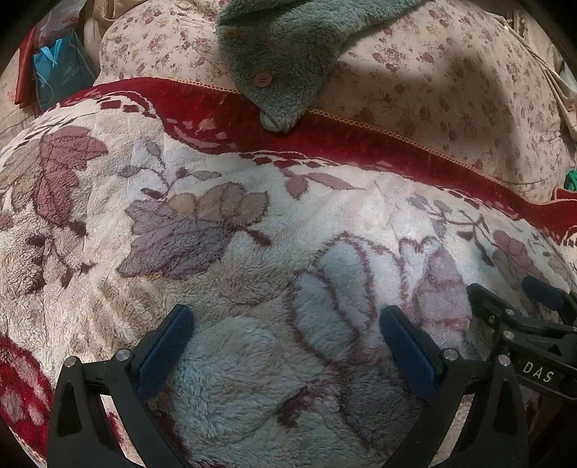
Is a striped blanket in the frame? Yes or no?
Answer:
No.
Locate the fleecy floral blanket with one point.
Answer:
x=252, y=234
